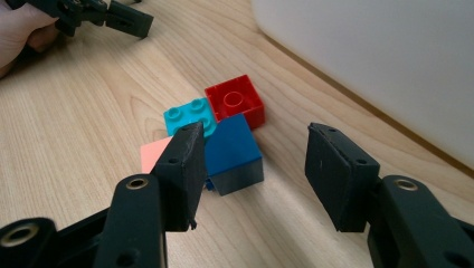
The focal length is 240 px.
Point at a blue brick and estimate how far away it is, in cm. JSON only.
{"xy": [195, 112], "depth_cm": 15.9}
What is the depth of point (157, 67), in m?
0.222
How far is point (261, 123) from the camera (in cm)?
16.7
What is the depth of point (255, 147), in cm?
12.7
